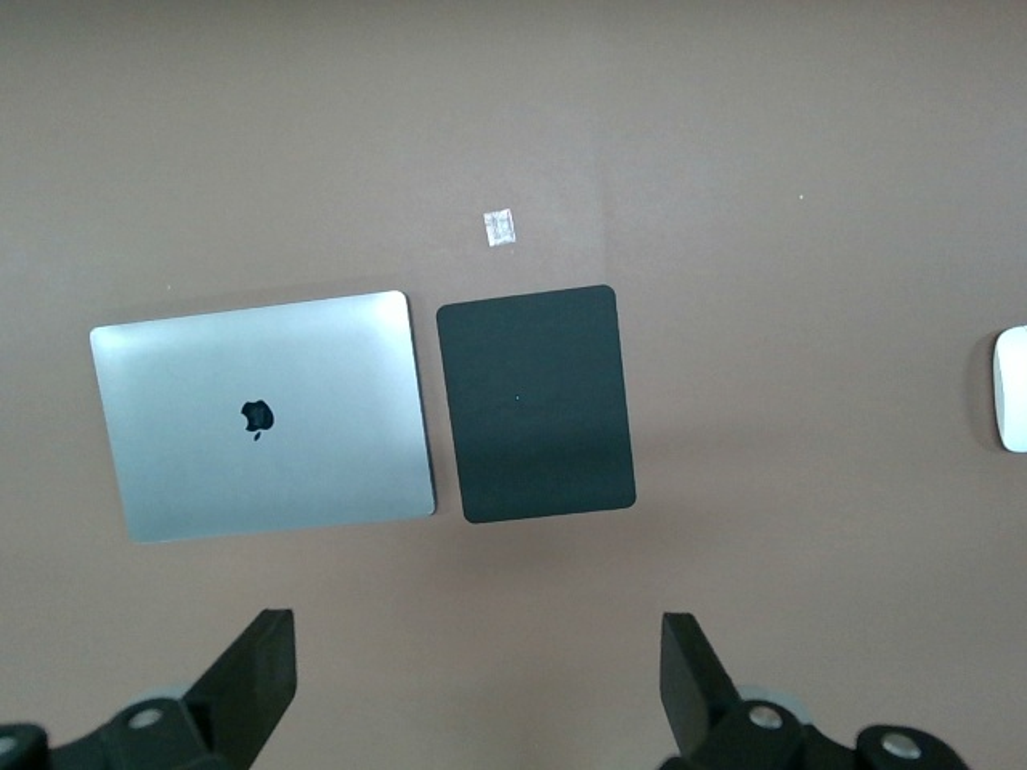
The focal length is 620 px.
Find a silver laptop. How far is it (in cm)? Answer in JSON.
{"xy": [259, 417], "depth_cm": 57.9}
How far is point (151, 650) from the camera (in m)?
0.627
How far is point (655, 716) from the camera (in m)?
0.607
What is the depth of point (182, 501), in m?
0.597
